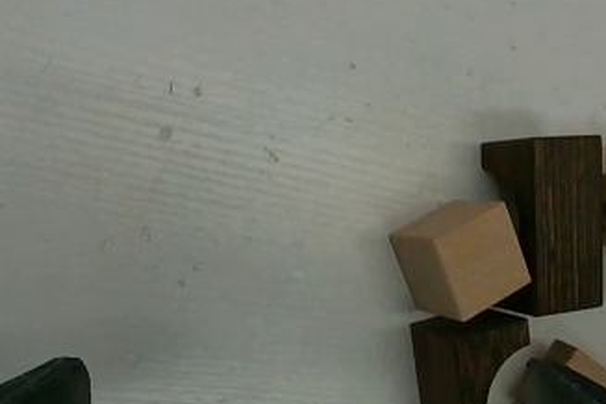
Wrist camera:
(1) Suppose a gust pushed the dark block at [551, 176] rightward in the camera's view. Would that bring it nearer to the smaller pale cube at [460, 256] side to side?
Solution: no
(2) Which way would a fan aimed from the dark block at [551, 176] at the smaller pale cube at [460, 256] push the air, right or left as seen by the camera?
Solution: left
